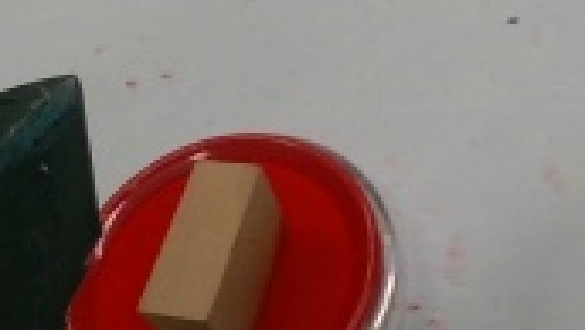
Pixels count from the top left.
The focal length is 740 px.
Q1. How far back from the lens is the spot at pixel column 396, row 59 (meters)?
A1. The depth is 0.213 m.

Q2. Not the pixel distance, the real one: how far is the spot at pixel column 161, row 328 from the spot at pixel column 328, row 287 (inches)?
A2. Approximately 1.5 in.

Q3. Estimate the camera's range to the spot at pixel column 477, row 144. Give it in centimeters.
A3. The spot at pixel column 477, row 144 sits about 18.8 cm away.

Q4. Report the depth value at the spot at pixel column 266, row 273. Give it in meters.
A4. That's 0.163 m.

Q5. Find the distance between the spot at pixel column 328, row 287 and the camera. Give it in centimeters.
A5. The depth is 16.1 cm.

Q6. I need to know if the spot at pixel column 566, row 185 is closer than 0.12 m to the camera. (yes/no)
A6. no

